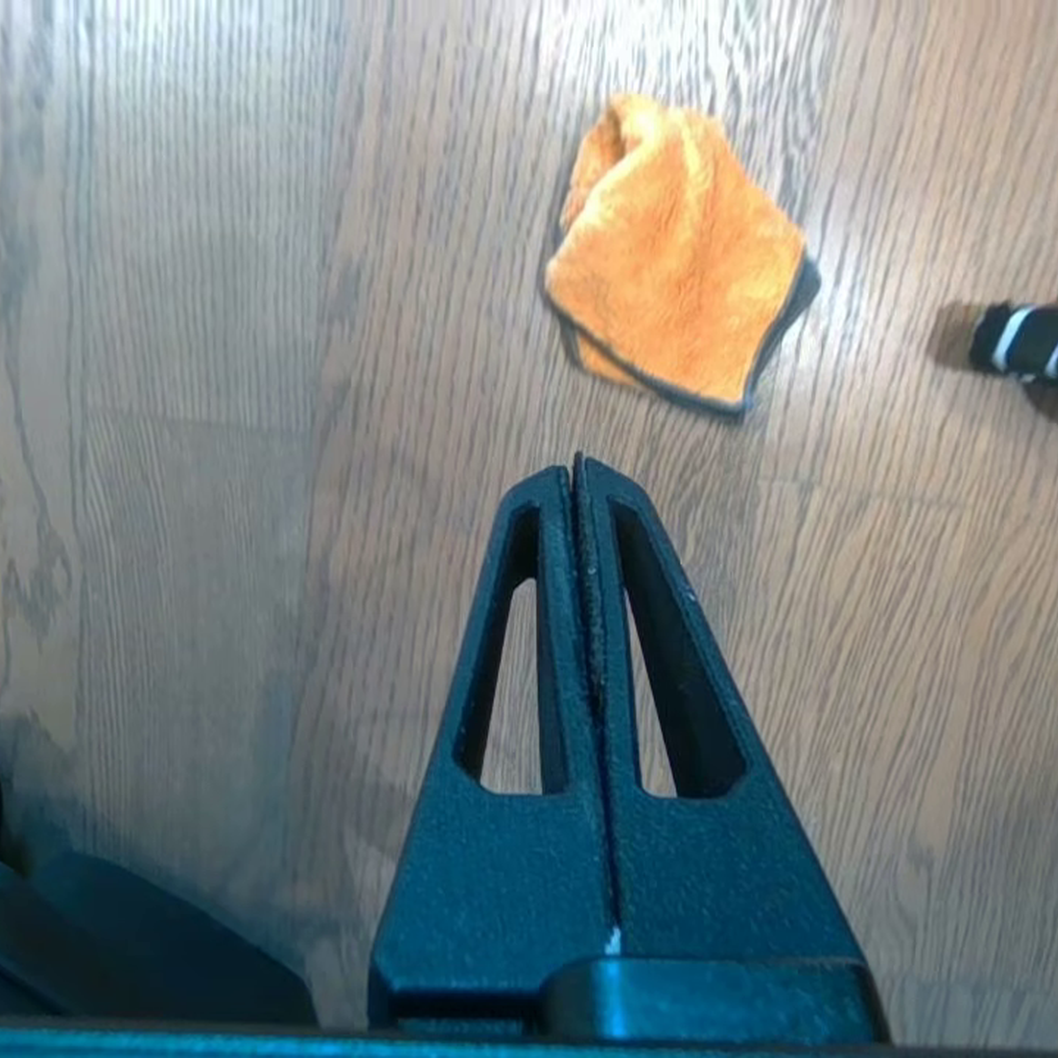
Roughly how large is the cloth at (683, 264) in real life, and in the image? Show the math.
Real size ~ 12.6 cm
Endpoints: (648, 387), (723, 131)
Size in the image = sqrt((723 - 648)**2 + (387 - 131)**2) = 267 px
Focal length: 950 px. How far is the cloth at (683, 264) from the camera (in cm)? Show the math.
Depth = focal length * real size / size in the image = 950 * 12.6 / 267 = 44.8 cm
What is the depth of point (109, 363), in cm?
51.9
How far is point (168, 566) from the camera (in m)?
0.543
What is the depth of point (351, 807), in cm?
57.2
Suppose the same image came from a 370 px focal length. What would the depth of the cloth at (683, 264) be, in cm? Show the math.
Depth = focal length * real size / size in the image = 370 * 12.6 / 267 = 17.5 cm
